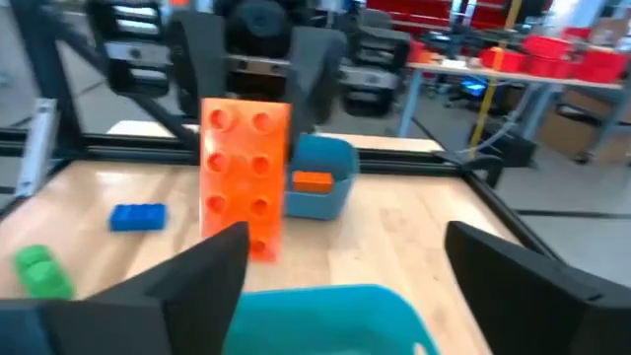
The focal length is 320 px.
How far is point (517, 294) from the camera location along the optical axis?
0.241 feet

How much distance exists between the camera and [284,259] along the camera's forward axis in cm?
40.0

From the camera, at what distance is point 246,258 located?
0.333 feet

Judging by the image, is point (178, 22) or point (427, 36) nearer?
point (178, 22)

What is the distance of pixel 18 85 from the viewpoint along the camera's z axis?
3148 millimetres

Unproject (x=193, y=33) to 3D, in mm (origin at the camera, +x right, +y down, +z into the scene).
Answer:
(-63, -75, 163)

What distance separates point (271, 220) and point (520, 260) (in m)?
0.078

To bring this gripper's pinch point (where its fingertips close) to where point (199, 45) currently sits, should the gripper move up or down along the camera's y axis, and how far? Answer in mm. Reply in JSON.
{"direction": "up", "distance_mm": 87}

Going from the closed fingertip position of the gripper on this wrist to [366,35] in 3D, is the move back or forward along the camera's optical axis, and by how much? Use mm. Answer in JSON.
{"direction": "forward", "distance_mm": 80}

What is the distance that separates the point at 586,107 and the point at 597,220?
140.4 centimetres

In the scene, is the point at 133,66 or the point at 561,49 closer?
the point at 133,66

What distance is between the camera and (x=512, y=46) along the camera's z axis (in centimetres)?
264.4

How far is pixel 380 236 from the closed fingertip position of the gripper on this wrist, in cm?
36.6

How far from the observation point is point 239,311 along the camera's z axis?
0.262m

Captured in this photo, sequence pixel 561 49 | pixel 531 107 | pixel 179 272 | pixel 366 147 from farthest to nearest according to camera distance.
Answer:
pixel 531 107 > pixel 561 49 > pixel 366 147 > pixel 179 272

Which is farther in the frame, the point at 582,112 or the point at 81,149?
the point at 582,112

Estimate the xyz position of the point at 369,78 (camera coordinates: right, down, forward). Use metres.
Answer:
(0.033, -0.064, 0.204)

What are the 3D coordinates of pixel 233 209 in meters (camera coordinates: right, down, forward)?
(-0.031, 0.011, 0.118)

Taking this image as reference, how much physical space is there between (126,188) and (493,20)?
5.021 m

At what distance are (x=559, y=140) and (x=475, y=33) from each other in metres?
1.454

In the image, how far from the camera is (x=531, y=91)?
2.967m

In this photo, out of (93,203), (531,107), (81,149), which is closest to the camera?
(93,203)

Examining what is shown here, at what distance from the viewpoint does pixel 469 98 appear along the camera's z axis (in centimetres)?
446.5

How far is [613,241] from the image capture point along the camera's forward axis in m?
1.988

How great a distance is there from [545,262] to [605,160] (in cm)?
405.2

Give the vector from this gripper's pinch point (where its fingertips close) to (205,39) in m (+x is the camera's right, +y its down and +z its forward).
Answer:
(-0.068, -0.090, 0.055)

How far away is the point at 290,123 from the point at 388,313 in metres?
0.210
